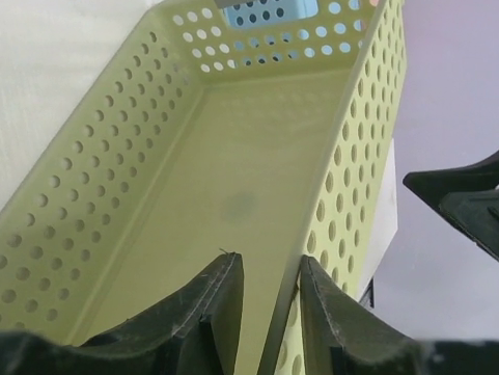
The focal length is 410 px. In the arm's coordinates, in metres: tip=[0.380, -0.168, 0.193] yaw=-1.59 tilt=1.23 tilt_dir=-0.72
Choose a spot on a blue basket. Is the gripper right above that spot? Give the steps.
Blue basket: pixel (300, 4)
Going straight down, the gripper lands at: (9, 227)
Gap right in the image: about 0.134 m
Gap up in the image: about 0.148 m
Image right, in the arm's axes = (cos(yaw), sin(yaw)) = (cos(-1.59), sin(-1.59)) = (-0.019, -1.000)
Image up, in the arm's axes = (-sin(yaw), cos(yaw)) = (1.000, -0.019)
Move = gap right * image right + gap up * image up = 0.134 * (-0.019, -1.000) + 0.148 * (1.000, -0.019) = (0.145, -0.137) m
New position = tip + move = (0.380, -0.168) + (0.145, -0.137) = (0.525, -0.305) m
Length of the move = sqrt(0.145^2 + (-0.137)^2) = 0.199 m
Lined up (within 0.02 m)? 0.199 >= 0.02, so no
